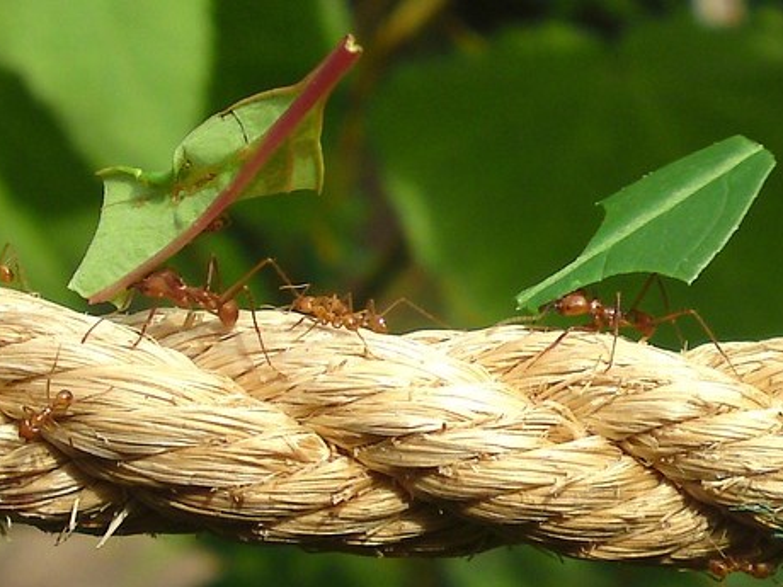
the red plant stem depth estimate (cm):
11
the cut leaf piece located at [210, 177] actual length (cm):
2
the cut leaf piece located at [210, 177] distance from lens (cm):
11
